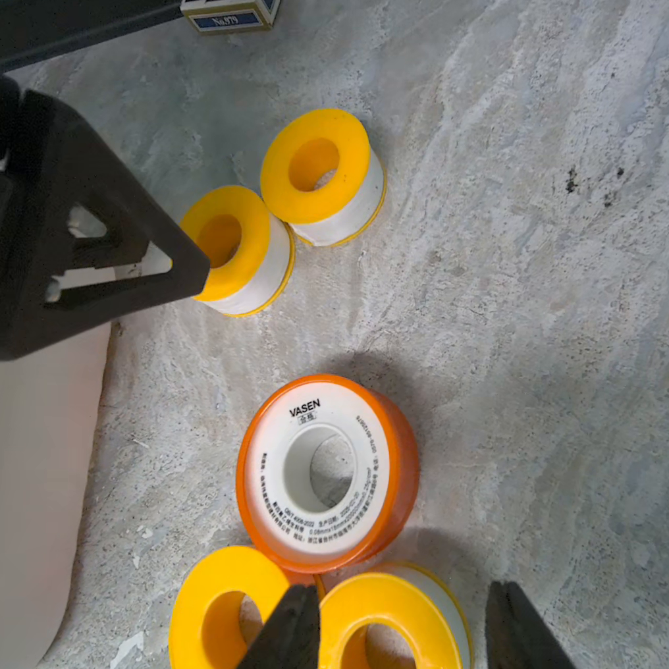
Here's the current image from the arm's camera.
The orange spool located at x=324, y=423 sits 8.7 cm from the gripper's fingertips.
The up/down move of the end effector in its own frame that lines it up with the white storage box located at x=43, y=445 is 3.8 cm down.
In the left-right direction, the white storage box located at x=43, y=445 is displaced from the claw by 16.2 cm left.
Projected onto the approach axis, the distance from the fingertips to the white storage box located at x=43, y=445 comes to 10.1 cm.
